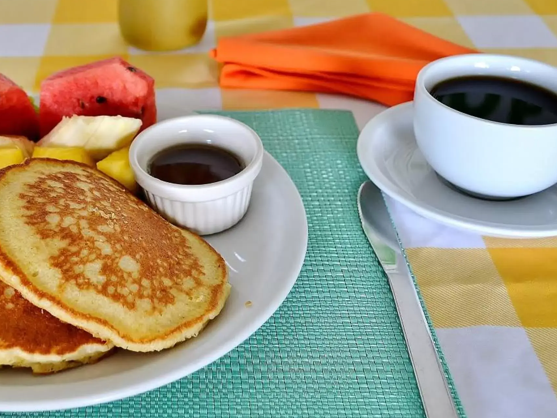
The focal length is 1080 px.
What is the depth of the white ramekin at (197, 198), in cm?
59.9
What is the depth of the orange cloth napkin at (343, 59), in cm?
76.3
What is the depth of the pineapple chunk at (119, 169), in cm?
61.6
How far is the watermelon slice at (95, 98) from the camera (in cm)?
65.0
